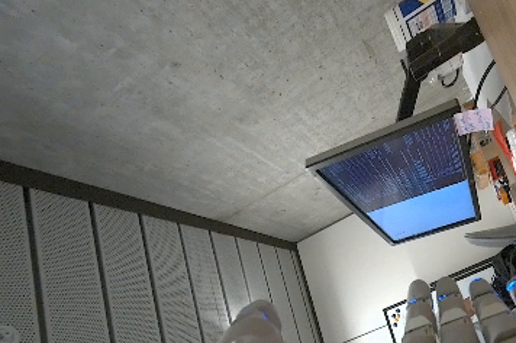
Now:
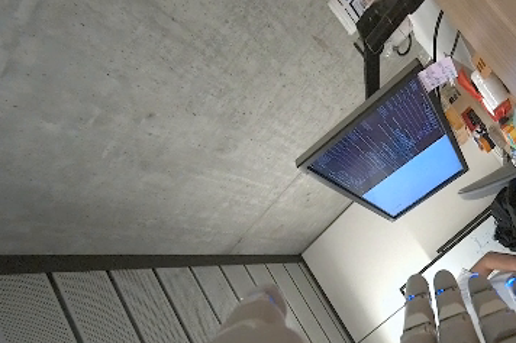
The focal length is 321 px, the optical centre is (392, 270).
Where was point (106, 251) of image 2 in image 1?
[94, 182]
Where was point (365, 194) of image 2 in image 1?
[371, 213]
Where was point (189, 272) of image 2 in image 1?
[175, 228]
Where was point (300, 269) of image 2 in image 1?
[291, 258]
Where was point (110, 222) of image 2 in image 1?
[107, 155]
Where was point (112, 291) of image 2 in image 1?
[88, 224]
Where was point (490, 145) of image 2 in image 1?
[508, 198]
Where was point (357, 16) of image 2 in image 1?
[409, 36]
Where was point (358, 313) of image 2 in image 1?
[337, 320]
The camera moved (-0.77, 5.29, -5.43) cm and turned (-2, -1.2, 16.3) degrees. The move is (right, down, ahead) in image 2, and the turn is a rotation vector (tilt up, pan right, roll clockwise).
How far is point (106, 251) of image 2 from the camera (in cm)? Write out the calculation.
Match in image 1: (94, 182)
Lens distortion: small, but non-square pixels can throw off triangulation
Depth ≈ 146.6 cm
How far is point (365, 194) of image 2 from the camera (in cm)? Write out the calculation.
Match in image 1: (371, 213)
Lens distortion: small, but non-square pixels can throw off triangulation
Depth ≈ 109.5 cm
